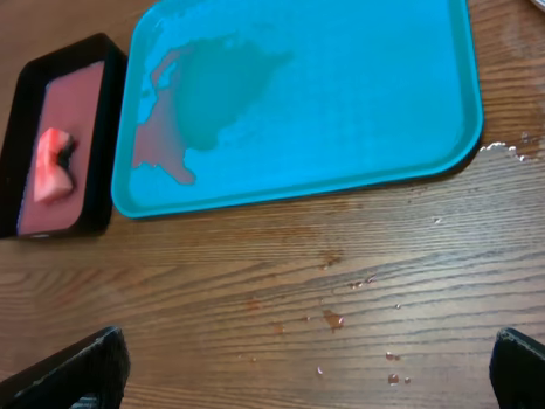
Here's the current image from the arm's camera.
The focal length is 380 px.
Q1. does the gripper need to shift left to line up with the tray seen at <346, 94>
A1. nope

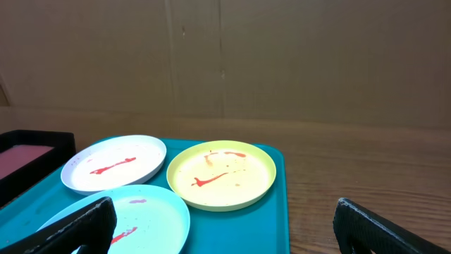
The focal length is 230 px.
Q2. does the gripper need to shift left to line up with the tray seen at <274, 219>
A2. nope

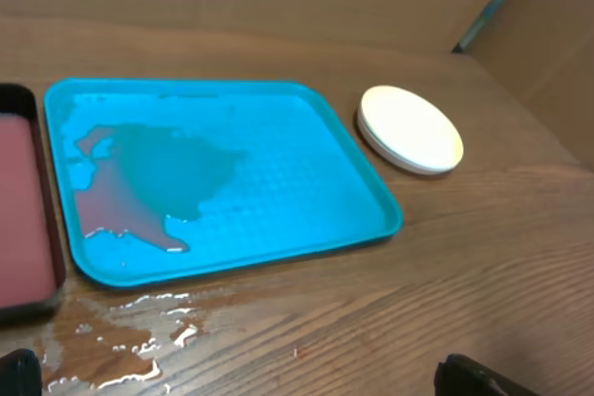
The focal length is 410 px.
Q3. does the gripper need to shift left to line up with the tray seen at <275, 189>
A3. nope

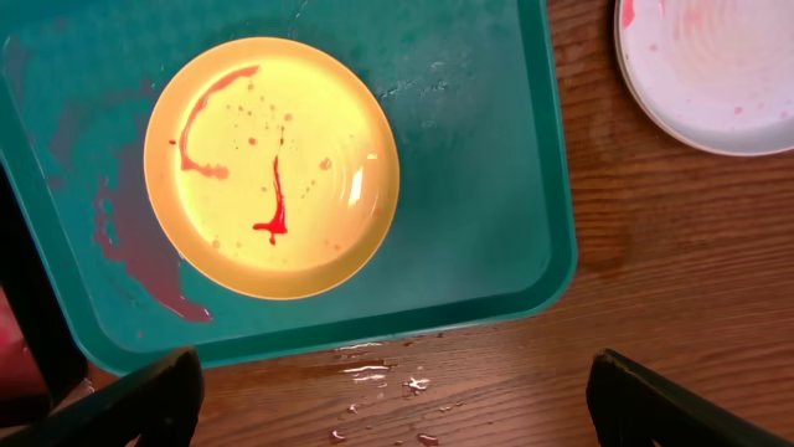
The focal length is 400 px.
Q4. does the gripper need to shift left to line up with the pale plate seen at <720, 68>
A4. nope

